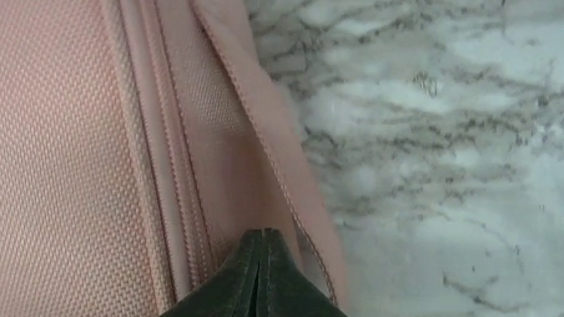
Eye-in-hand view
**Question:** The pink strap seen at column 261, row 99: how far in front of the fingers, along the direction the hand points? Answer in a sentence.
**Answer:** Counting only the direction the gripper points, the pink strap seen at column 261, row 99 is ahead of the jaw tips by 4.2 cm.

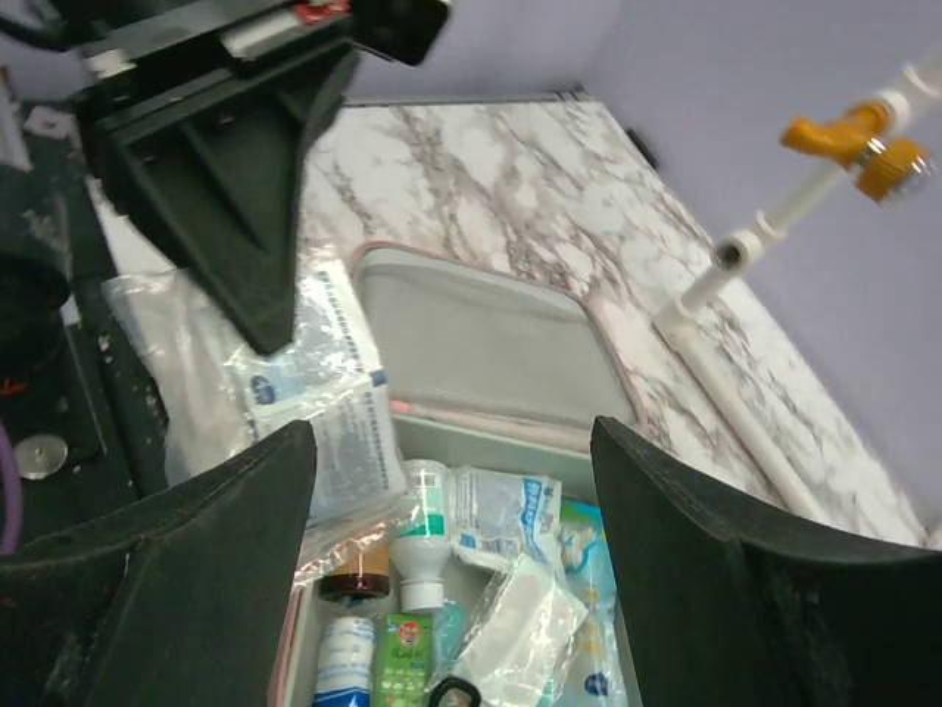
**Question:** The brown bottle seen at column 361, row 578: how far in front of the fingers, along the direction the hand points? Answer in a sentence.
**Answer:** Counting only the direction the gripper points, the brown bottle seen at column 361, row 578 is ahead of the jaw tips by 4.6 cm.

